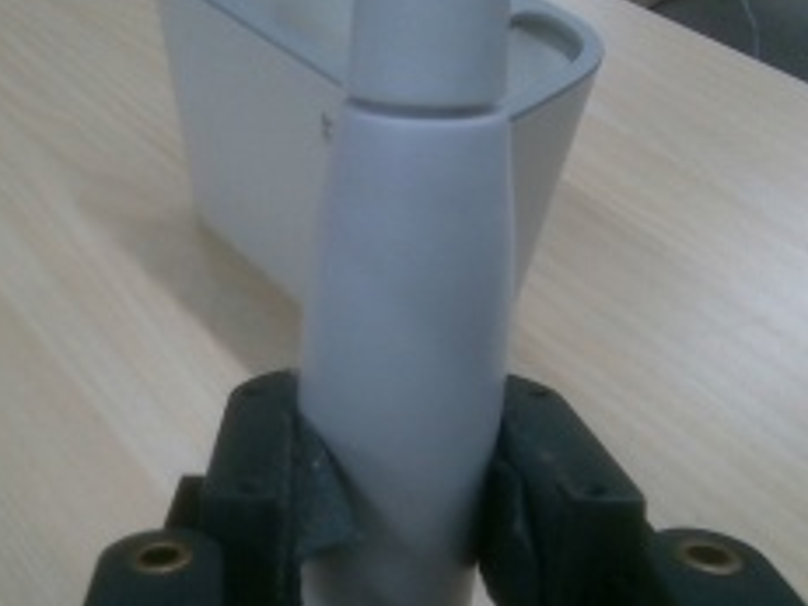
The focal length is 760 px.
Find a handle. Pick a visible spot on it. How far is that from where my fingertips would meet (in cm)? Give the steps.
Where the fingertips would meet: pixel (377, 426), depth ≈ 11.2 cm
Handle: pixel (410, 383), depth ≈ 8.3 cm
Forward = object depth - fingertip depth = 8.3 - 11.2 = -2.9 cm
Right of the fingertips ≈ 0.1 cm
Down from the fingertips ≈ -0.6 cm
Total distance = √(forward² + right² + down²) = √((-2.9)² + 0.1² + (-0.6)²) = 3.0 cm
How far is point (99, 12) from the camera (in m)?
0.445
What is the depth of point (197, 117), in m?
0.278
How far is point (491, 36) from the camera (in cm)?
7.3
